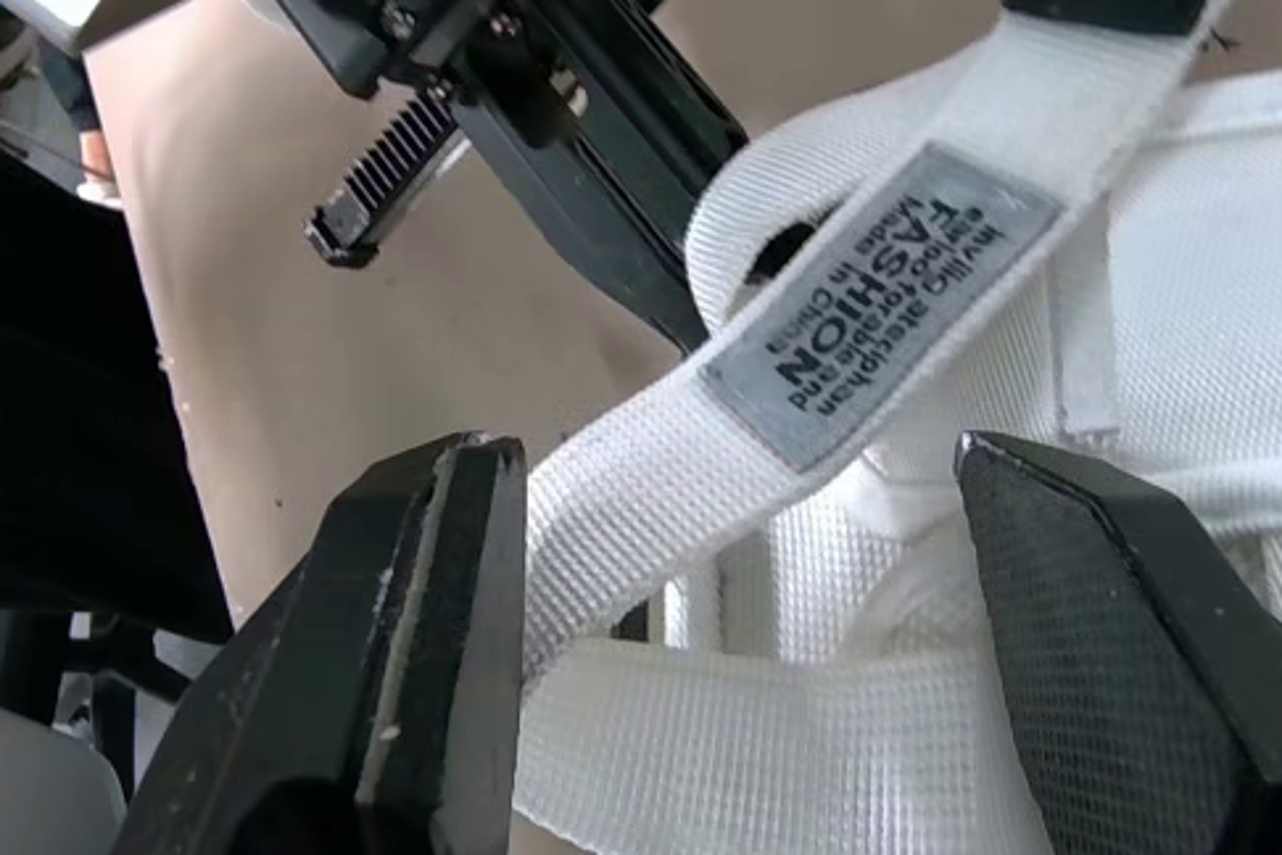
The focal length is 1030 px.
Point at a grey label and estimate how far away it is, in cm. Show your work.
Location: (834, 344)
Opposite edges: (751, 427), (988, 175)
Size in pixels = √((988 − 751)² + (427 − 175)²) = 346 px
Actual size ≈ 3.4 cm
Distance = focal length × actual size / size in pixels = 1030 × 3.4 / 346 = 10.1 cm
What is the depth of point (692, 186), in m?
0.146
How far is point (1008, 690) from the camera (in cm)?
9.1
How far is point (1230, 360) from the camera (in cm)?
10.0
